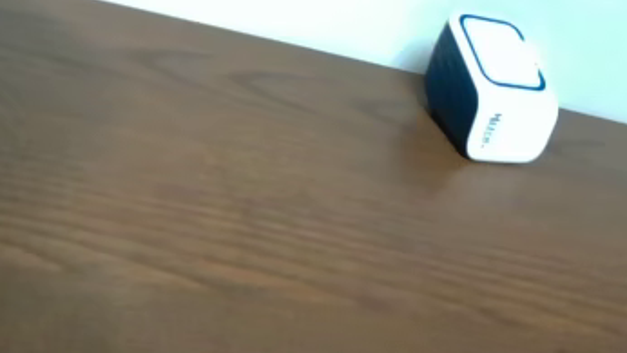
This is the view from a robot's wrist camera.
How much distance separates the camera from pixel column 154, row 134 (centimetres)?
40 cm
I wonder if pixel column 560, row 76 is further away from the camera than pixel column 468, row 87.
yes
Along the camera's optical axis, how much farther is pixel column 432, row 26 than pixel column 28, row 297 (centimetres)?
33 cm
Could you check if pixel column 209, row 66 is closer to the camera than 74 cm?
yes
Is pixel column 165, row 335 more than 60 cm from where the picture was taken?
no
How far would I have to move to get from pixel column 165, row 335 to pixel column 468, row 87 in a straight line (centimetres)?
33 cm
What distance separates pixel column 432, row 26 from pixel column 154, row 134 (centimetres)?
32 cm
